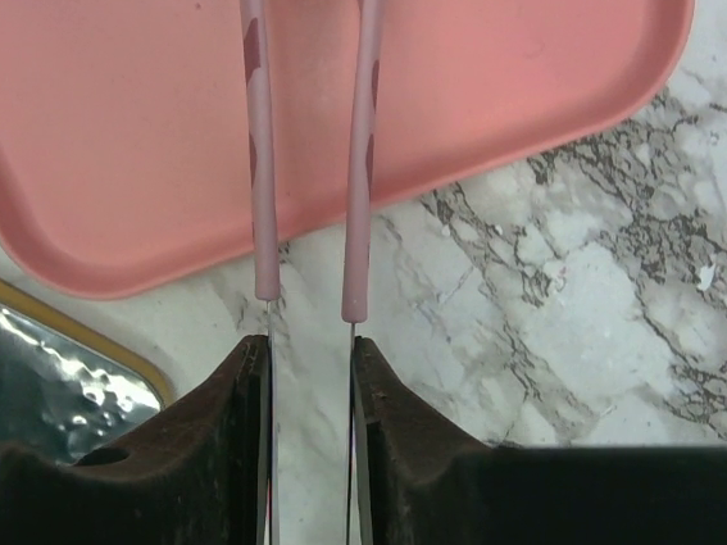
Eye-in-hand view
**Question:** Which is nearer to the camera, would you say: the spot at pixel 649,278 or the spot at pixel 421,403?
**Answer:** spot at pixel 421,403

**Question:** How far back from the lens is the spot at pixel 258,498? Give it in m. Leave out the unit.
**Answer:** 0.108

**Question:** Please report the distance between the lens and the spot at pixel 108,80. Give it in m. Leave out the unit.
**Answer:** 0.170

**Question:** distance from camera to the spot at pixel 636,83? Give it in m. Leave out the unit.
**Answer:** 0.172

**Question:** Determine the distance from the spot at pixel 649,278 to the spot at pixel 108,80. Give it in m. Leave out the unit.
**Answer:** 0.190

